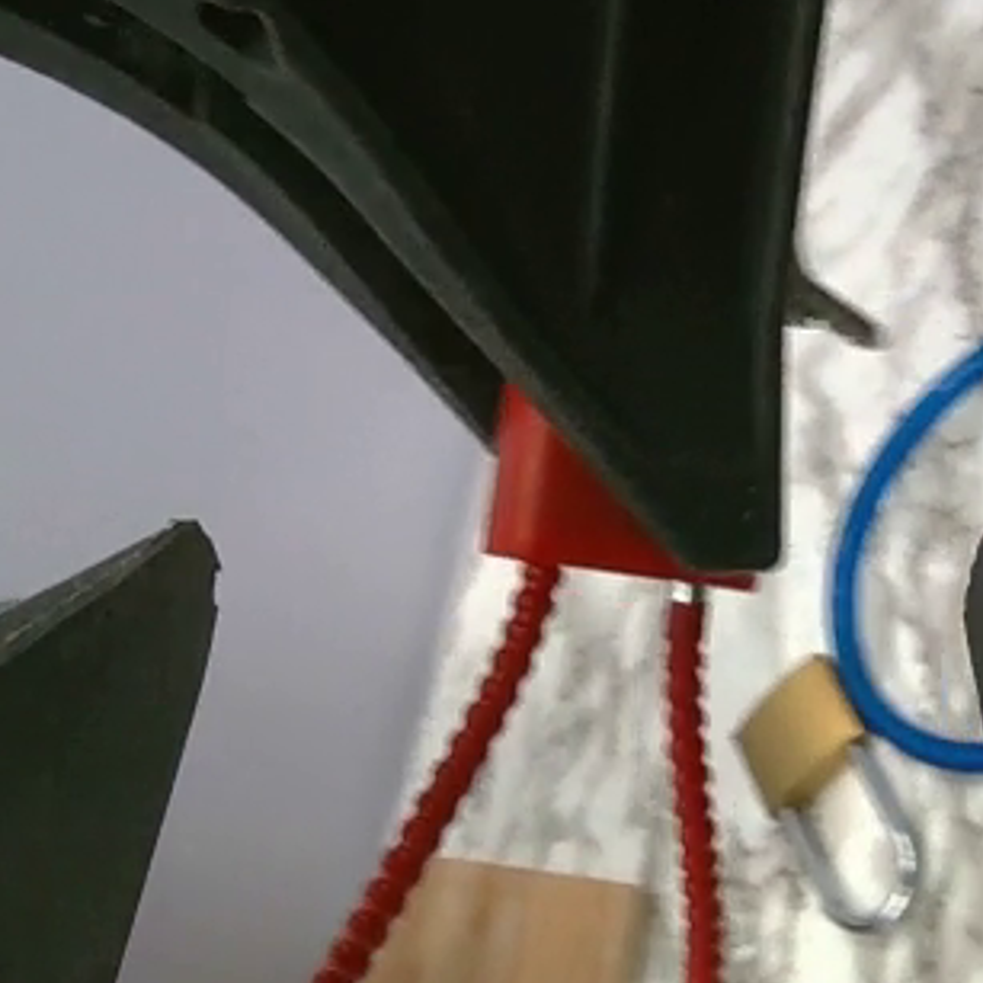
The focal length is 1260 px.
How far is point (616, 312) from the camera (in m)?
0.139
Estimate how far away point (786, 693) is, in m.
0.533
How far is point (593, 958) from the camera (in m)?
0.567
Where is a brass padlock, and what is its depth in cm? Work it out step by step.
Pixel: (802, 734)
Edge pixels: (775, 687), (893, 924)
Apparent size = sqrt((893 - 775)**2 + (924 - 687)**2) = 265 px
Physical size ~ 10.7 cm
Distance from the camera = focal length * physical size / apparent size = 1260 * 10.7 / 265 = 50.9 cm
